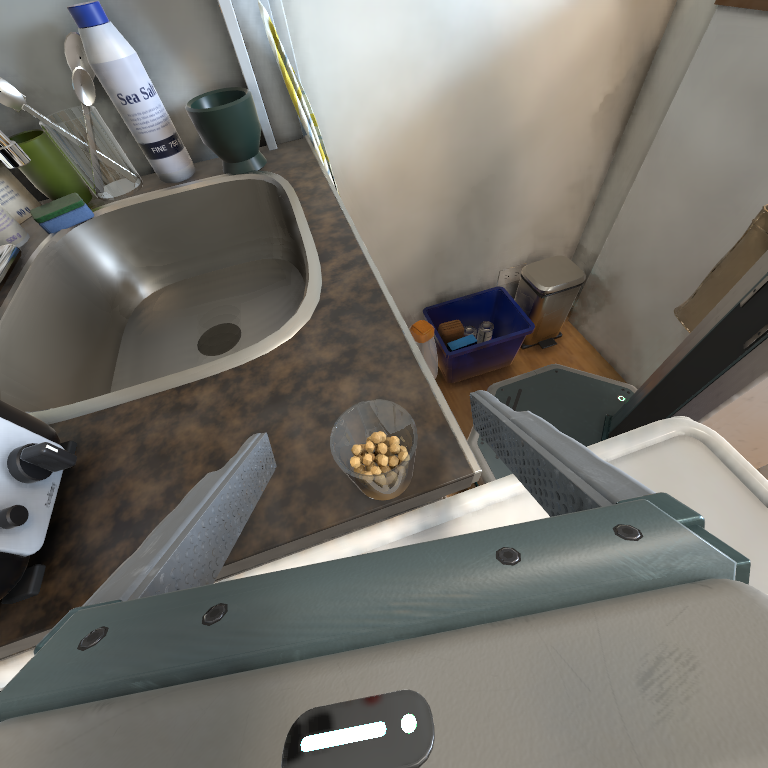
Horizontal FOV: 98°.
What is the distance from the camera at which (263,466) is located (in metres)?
0.19

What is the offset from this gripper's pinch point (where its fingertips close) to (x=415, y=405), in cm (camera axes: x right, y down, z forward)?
(3.5, -1.0, 8.4)

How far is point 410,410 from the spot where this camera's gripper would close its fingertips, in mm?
87

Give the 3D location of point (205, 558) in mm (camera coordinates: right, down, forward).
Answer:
(-64, 63, 120)

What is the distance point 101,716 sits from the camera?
0.05 m

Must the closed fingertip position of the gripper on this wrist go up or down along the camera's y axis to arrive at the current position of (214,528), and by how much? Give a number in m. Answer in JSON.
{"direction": "down", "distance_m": 0.027}

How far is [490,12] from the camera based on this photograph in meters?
0.72

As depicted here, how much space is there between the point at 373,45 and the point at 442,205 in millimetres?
415

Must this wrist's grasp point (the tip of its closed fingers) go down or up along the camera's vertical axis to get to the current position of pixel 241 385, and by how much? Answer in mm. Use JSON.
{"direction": "up", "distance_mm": 27}

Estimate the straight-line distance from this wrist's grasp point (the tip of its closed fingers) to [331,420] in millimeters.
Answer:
93

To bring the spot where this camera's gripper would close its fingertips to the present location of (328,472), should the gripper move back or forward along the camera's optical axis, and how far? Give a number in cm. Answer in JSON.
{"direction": "forward", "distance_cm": 5.7}

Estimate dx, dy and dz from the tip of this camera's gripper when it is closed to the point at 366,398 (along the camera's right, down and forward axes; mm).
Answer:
(-8, -15, 94)

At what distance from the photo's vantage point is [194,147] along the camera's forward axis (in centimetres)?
64.4

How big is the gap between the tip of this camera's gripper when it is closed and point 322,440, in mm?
88

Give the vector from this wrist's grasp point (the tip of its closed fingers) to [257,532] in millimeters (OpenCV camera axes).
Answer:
(-85, 80, 37)

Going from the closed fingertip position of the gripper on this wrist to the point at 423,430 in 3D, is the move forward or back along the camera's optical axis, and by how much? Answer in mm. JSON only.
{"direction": "forward", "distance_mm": 70}

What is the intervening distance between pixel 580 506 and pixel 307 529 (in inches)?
7.63

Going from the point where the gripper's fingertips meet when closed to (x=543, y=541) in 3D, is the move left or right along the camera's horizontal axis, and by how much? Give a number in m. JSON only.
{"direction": "right", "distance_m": 0.040}

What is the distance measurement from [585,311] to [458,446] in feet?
4.62

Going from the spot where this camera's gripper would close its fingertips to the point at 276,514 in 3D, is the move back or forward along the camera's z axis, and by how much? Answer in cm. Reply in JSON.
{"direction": "forward", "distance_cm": 4.3}
